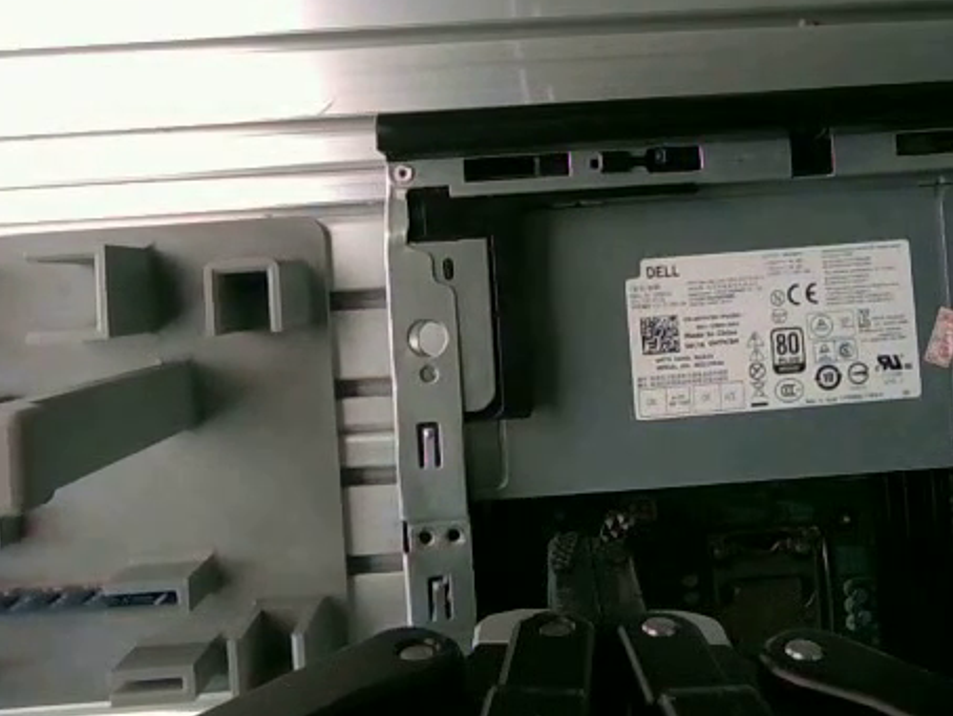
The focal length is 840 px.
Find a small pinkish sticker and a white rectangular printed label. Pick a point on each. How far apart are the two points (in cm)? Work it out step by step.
Small pinkish sticker: at (941, 351), depth ≈ 22.2 cm
White rectangular printed label: at (763, 330), depth ≈ 22.2 cm
Offset across the image ≈ 4.9 cm
Depth offset = 22.2 - 22.2 = 0.0 cm
Straight-line distance = sqrt(offset across the image^2 + depth offset^2) = sqrt(4.9^2 + 0.0^2) = 4.9 cm
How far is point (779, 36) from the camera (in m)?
0.383
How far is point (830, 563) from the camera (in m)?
0.359
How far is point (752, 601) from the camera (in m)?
0.354
